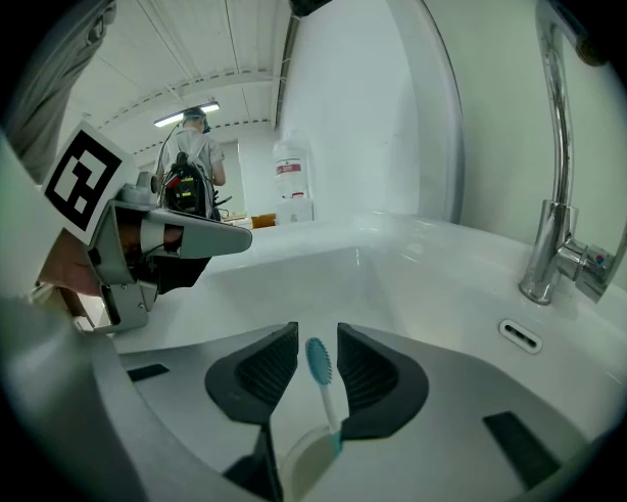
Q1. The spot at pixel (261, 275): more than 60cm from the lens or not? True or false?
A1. False.

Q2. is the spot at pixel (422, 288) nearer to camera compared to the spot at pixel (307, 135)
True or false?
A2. True.

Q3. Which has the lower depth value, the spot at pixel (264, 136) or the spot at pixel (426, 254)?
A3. The spot at pixel (426, 254) is in front.

